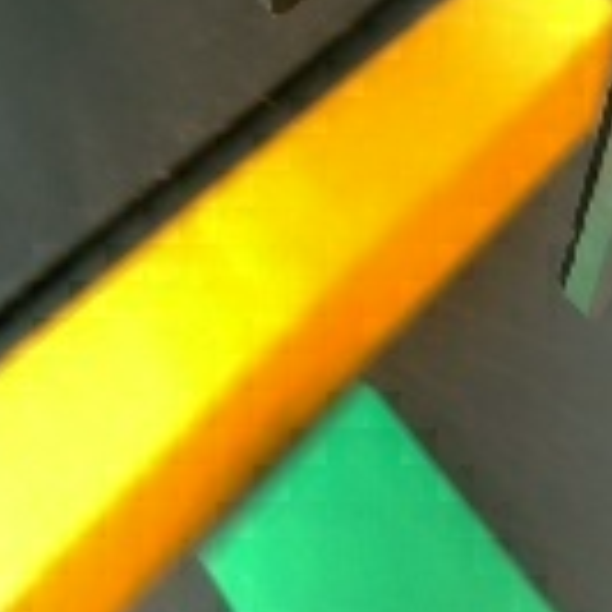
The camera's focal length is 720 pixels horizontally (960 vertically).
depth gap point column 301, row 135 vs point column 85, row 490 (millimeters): 37
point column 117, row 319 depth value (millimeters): 168
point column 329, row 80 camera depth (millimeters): 250
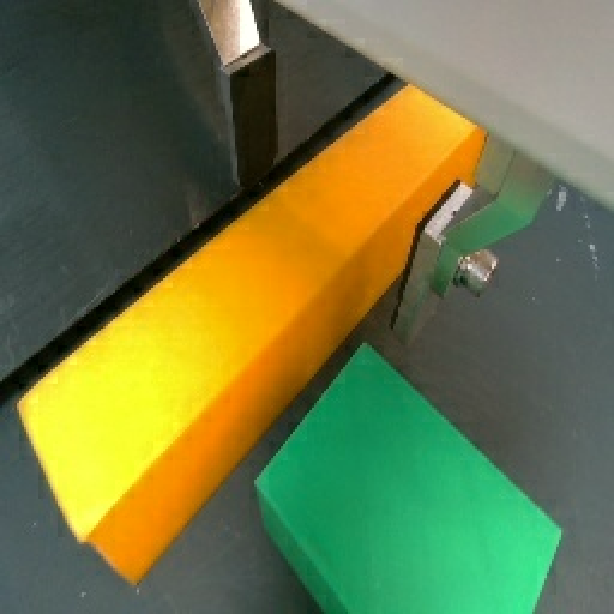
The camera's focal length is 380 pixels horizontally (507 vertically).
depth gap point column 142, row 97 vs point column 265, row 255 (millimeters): 36
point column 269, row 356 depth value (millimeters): 108
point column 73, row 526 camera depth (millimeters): 82
